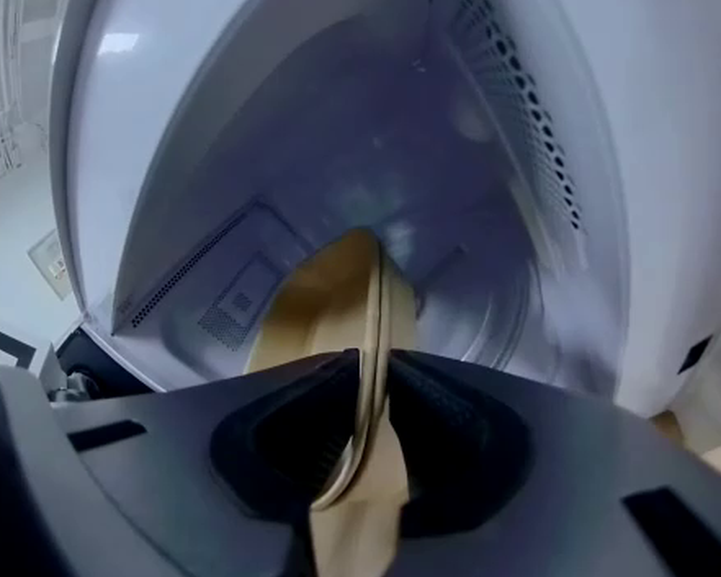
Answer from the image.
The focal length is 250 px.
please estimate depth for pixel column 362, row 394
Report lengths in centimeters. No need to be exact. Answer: 11 centimeters
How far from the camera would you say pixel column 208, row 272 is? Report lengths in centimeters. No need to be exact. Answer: 27 centimeters
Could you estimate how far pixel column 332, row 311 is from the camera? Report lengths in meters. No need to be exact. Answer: 0.20 meters
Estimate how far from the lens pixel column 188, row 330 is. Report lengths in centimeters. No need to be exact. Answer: 24 centimeters
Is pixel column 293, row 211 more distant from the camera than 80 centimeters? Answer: no
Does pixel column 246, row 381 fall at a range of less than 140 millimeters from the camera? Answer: yes
